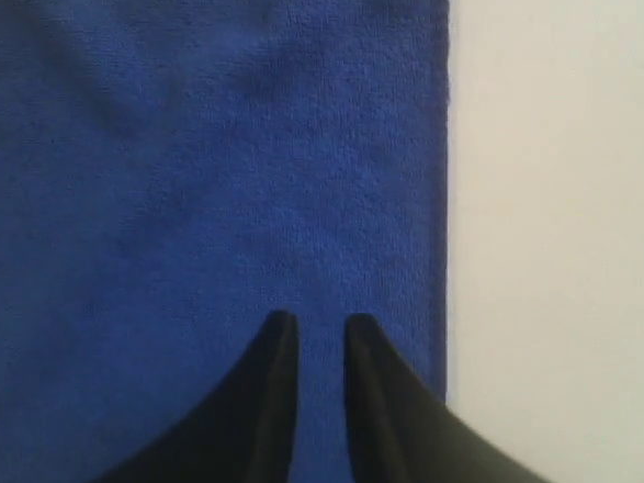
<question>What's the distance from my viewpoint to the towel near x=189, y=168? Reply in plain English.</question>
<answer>The range from the camera to the towel near x=189, y=168 is 18.1 centimeters.</answer>
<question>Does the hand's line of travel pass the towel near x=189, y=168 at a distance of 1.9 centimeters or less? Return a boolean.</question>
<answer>False</answer>
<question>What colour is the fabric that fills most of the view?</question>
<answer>Dark blue</answer>
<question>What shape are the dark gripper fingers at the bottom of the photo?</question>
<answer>They are long and tapered, narrowing towards their tips.</answer>
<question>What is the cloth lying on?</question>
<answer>A pale, flat surface</answer>
